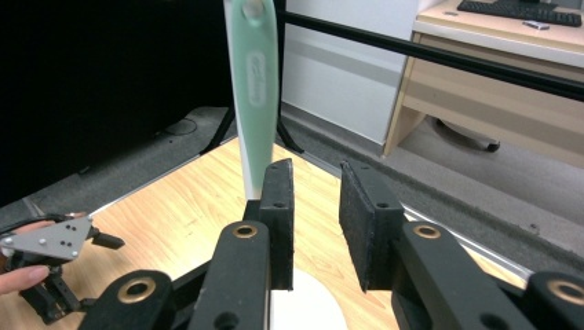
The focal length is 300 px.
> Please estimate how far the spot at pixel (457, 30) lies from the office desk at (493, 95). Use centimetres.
29.9
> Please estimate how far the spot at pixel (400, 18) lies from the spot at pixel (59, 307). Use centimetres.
139.0
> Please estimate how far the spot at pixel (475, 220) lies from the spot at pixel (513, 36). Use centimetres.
76.0
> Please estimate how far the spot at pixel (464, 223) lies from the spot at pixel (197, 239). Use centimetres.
123.3
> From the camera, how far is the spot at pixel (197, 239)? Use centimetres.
51.4
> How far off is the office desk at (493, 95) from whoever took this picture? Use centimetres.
119.2
